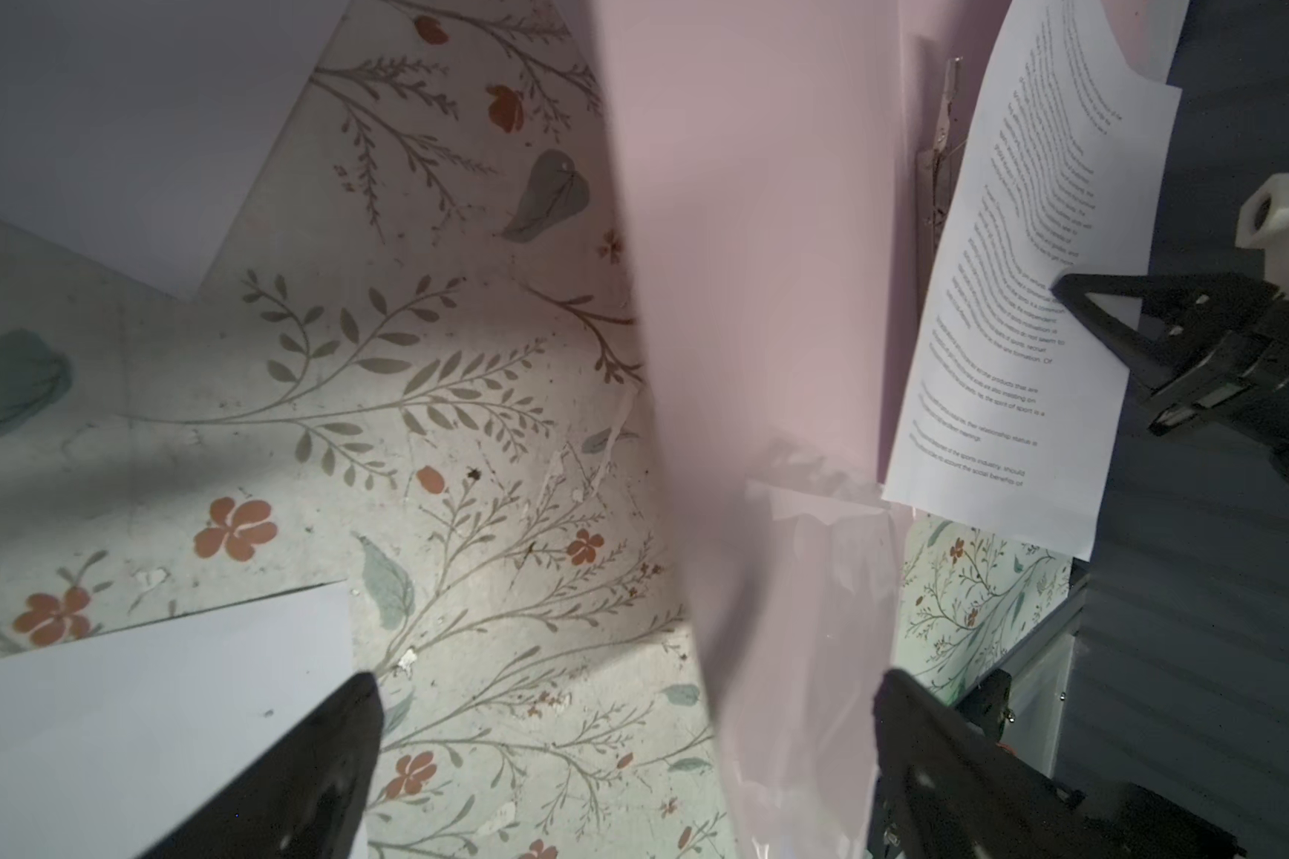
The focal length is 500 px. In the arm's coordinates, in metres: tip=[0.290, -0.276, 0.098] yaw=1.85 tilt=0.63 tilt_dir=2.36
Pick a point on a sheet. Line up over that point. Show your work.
Sheet: at (999, 461)
Going straight down, the gripper lands at: (482, 540)
Error right in the image ≈ 0.298 m
Error up in the image ≈ -0.012 m, after correcting for the viewing angle (in raw pixels, the point is above the landing spot)
Image right, in the arm's axes = (cos(yaw), sin(yaw)) = (cos(1.85), sin(1.85)) = (-0.276, 0.961)
Image up, in the arm's axes = (-sin(yaw), cos(yaw)) = (-0.961, -0.276)
Move = error right × image right + error up × image up = 0.298 × (-0.276, 0.961) + (-0.012) × (-0.961, -0.276) = (-0.071, 0.290) m
Goal = tip + move = (0.290, -0.276) + (-0.071, 0.290) = (0.219, 0.014) m
Length of the move = √((-0.071)² + 0.290²) = 0.299 m
Lined up before the move (within 0.02 m)? 0.299 ≥ 0.02, so no
